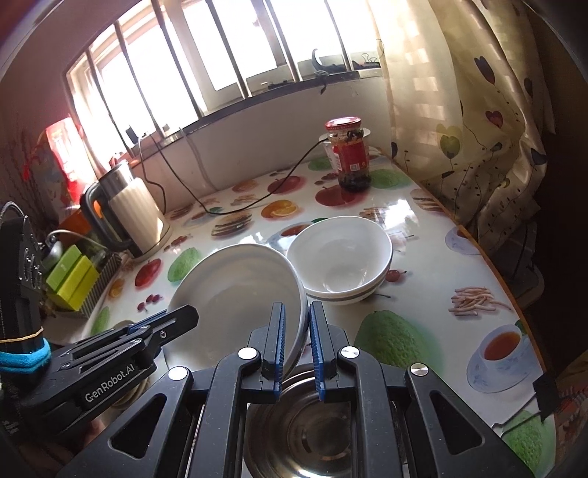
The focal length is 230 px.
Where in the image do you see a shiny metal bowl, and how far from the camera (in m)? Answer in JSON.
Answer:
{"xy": [305, 423], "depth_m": 0.155}

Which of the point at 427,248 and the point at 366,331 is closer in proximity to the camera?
the point at 366,331

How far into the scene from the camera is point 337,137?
0.346 meters

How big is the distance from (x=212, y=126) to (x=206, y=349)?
57.5 centimetres

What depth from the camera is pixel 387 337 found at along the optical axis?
0.199 m

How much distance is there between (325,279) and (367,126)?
1.602 ft

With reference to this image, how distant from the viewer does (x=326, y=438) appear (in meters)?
0.140

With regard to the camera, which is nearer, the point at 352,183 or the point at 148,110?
the point at 352,183

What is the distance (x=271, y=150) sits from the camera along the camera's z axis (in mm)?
575

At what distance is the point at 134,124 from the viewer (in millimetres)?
498

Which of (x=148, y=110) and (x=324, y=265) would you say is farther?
(x=148, y=110)

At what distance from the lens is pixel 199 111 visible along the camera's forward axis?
0.498 metres

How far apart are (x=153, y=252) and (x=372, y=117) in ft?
2.187

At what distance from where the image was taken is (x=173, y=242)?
492 mm

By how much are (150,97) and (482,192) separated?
88.8 cm

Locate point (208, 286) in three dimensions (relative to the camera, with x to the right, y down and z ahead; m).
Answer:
(-0.067, 0.029, 0.169)

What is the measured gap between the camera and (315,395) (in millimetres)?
162

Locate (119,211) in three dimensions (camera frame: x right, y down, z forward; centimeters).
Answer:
(-39.4, -8.6, 39.6)
